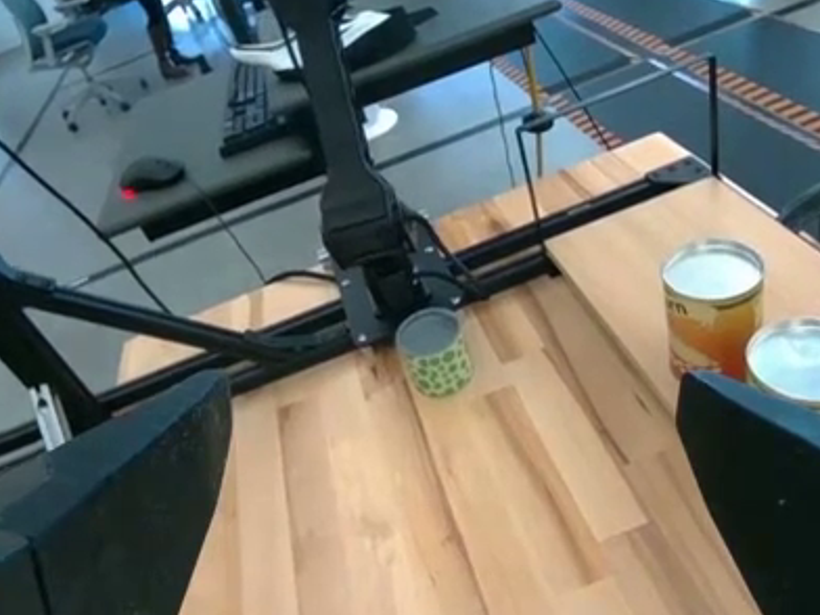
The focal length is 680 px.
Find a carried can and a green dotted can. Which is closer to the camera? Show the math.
Carried can: pixel (808, 356), depth ≈ 40.4 cm
Green dotted can: pixel (431, 346), depth ≈ 63.6 cm
Comparison: 40.4 < 63.6
Closer: carried can
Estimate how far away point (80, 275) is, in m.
2.78
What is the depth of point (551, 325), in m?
0.68
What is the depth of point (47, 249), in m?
3.05
